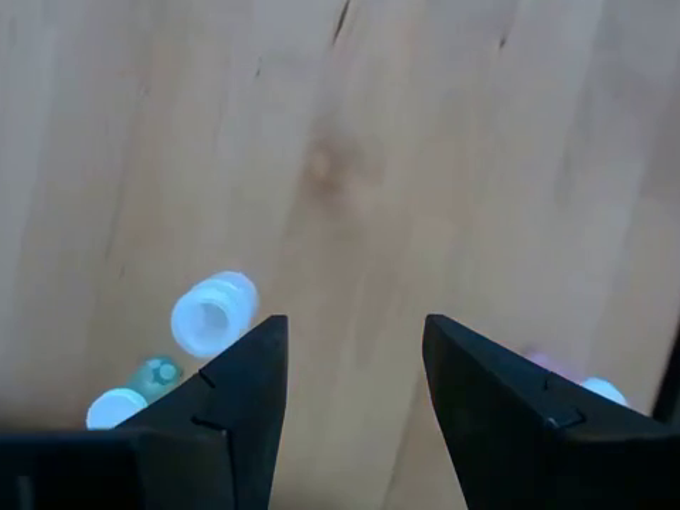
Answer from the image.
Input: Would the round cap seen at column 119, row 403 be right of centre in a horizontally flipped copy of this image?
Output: yes
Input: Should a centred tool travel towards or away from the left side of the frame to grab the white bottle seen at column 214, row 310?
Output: towards
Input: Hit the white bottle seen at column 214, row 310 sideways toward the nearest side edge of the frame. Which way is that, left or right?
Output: left
